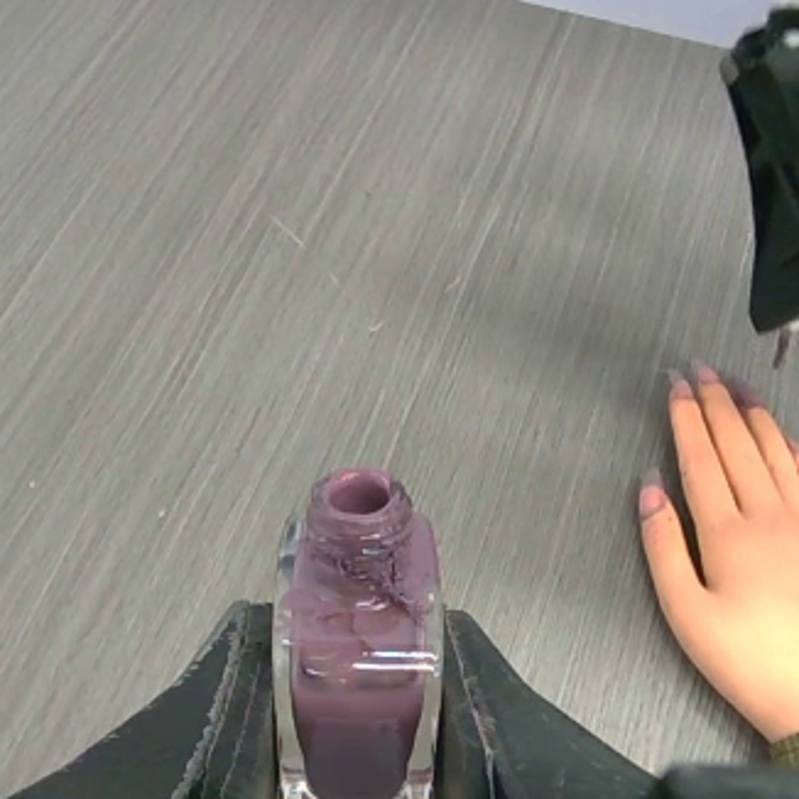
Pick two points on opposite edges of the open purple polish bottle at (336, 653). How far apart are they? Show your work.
Actual size ~ 1.9 cm
Edges: (276, 656), (440, 649)
Size in the image = sqrt((440 - 276)**2 + (656 - 649)**2) = 164 px
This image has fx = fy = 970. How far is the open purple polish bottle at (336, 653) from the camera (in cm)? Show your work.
Distance from the camera = focal length * actual size / size in the image = 970 * 1.9 / 164 = 11.2 cm
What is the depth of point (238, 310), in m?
0.489
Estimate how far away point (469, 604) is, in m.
0.410
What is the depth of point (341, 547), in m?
0.112
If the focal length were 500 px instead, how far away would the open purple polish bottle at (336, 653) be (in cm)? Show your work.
Distance from the camera = focal length * actual size / size in the image = 500 * 1.9 / 164 = 5.8 cm
